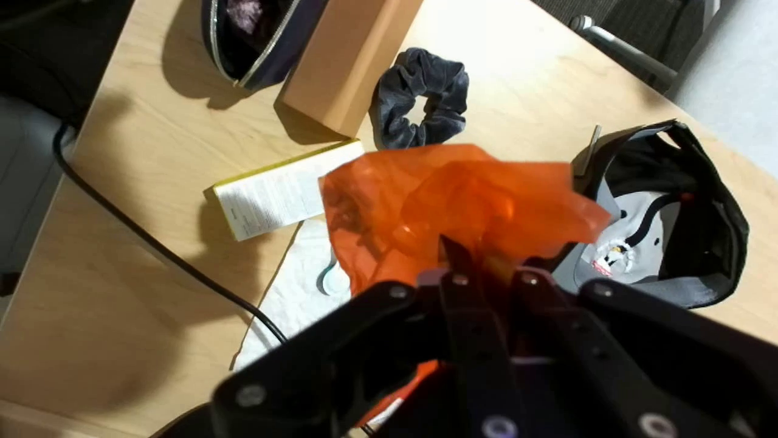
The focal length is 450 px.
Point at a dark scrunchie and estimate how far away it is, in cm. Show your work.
Location: (425, 75)
Edges: (376, 96), (465, 103)
Apparent span = √((465 - 376)² + (103 - 96)²) = 89 px
Real span ≈ 8.2 cm
Depth = focal length · real span / apparent span = 450 · 8.2 / 89 = 41.5 cm
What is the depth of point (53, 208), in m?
0.386
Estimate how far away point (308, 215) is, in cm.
39.6
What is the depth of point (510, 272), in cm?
13.7
